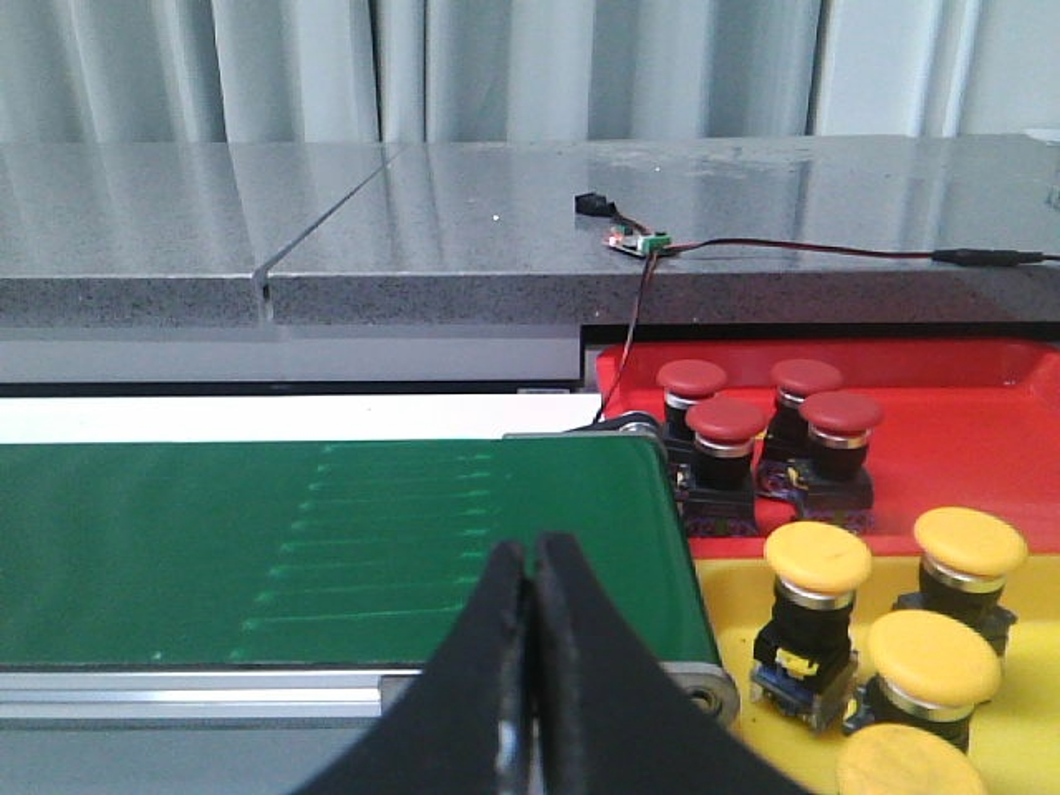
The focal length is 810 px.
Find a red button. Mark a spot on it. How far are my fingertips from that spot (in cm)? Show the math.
Where the fingertips would meet: pixel (545, 602), depth ≈ 11.7 cm
Red button: pixel (722, 418), depth ≈ 39.4 cm
Forward = object depth - fingertip depth = 39.4 - 11.7 = 27.7 cm
Right of the fingertips ≈ 9.3 cm
Down from the fingertips ≈ -1.3 cm
Total distance = √(forward² + right² + down²) = √(27.7² + 9.3² + (-1.3)²) = 29.2 cm
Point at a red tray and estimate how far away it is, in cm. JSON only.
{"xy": [969, 431], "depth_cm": 53.2}
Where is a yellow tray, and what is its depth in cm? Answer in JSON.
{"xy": [1014, 752], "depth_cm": 30.8}
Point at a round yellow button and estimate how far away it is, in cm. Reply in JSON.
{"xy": [815, 555], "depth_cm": 29.7}
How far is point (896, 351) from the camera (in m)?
0.581
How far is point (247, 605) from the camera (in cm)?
29.3
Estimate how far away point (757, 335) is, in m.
0.587
